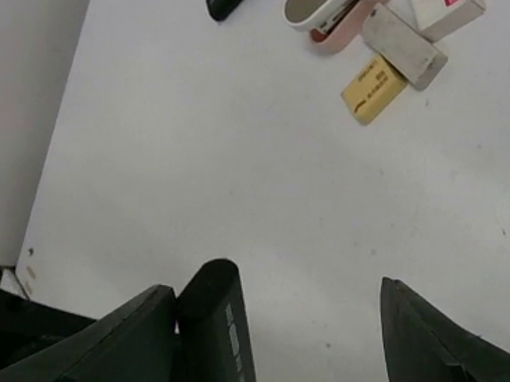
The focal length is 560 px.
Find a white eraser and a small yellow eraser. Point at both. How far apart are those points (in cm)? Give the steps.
White eraser: pixel (387, 34), depth ≈ 29.9 cm
Small yellow eraser: pixel (377, 83), depth ≈ 30.0 cm
Difference across the image ≈ 2.7 cm
Depth difference = 30.0 − 29.9 = 0.1 cm
Distance = √(difference across the image² + depth difference²) = √(2.7² + 0.1²) = 2.7 cm
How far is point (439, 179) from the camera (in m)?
0.284
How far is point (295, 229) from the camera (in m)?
0.352
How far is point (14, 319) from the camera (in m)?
0.192
